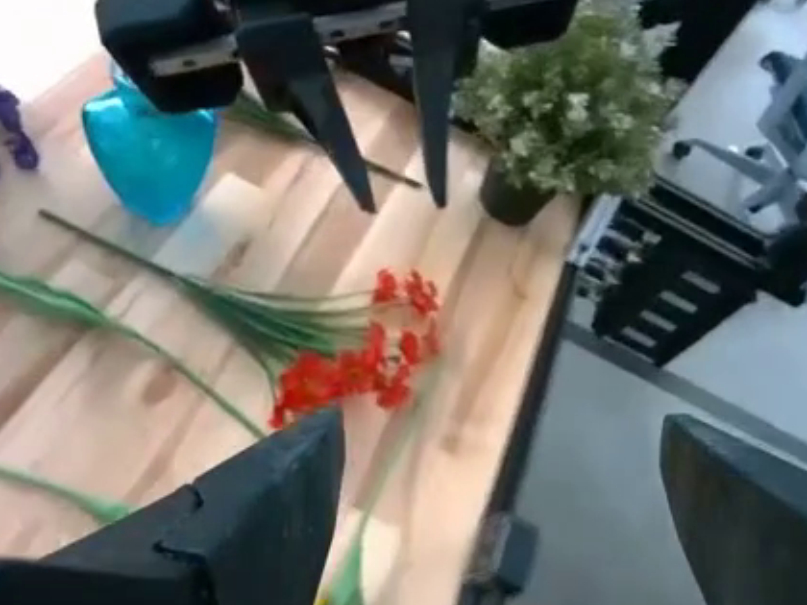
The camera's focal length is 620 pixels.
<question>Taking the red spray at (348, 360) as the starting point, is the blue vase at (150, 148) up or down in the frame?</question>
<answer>up</answer>
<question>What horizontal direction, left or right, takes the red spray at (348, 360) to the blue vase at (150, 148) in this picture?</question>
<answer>left</answer>
